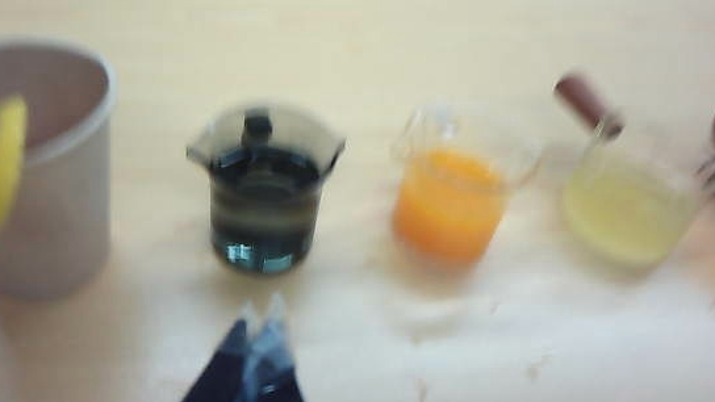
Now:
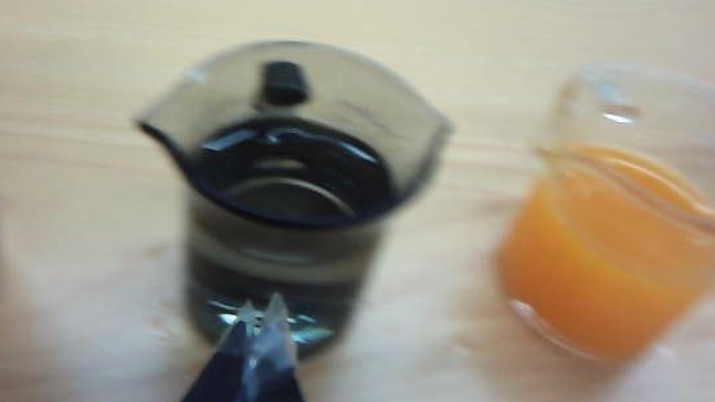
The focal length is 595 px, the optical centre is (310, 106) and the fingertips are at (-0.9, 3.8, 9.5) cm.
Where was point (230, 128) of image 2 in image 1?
[232, 153]
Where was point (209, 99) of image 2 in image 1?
[220, 137]
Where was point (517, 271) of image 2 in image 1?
[400, 221]
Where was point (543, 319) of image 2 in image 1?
[416, 246]
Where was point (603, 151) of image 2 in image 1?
[436, 153]
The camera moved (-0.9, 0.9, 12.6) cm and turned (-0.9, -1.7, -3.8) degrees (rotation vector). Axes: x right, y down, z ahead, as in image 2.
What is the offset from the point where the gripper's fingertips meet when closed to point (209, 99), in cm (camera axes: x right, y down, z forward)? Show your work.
In image 1: (220, 137)
Lens distortion: small
Without the rotation = (220, 137) rotated by (0.9, 1.7, 3.8) degrees = (236, 122)
Parallax in x = 236 - 209 = 27 px
Pixels from centre = 236 - 310 = -74 px
Depth = (focal length × move right - pixels from centre × move ahead) / parallax = (595 × (-0.9) - (-74) × 12.6) / 27 = (-535.5 - (-932.4)) / 27 = 396.9 / 27 = 14.7 cm
Right of the camera = (x - centre x) × depth / focal length = (209 - 310) × 14.7 / 595 = -2.5 cm
Down from the camera = (y - centre y) × depth / focal length = (99 - 106) × 14.7 / 595 = -0.2 cm
From the fingertips = (right, down, depth) - fingertips = (-2.5, -0.2, 14.7) - (-0.9, 3.8, 9.5) = (-1.6, -4.0, 5.2) cm
Between the fingers? no
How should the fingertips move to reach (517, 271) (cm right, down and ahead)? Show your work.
In image 1: (400, 221)
Lens distortion: small
Without the rotation = (400, 221) rotated by (0.9, 1.7, 3.8) degrees = (410, 218)
Parallax in x = 410 - 517 = -107 px
Pixels from centre = 410 - 310 = 100 px
Depth = (focal length × move right - pixels from centre × move ahead) / parallax = (595 × (-0.9) - 100 × 12.6) / (-107) = (-535.5 - 1260) / (-107) = -1795.5 / (-107) = 16.8 cm
Right of the camera = (x - centre x) × depth / focal length = (517 - 310) × 16.8 / 595 = 5.8 cm
Down from the camera = (y - centre y) × depth / focal length = (271 - 106) × 16.8 / 595 = 4.7 cm
From the fingertips = (right, down, depth) - fingertips = (5.8, 4.7, 16.8) - (-0.9, 3.8, 9.5) = (6.7, 0.9, 7.3) cm
Between the fingers? no
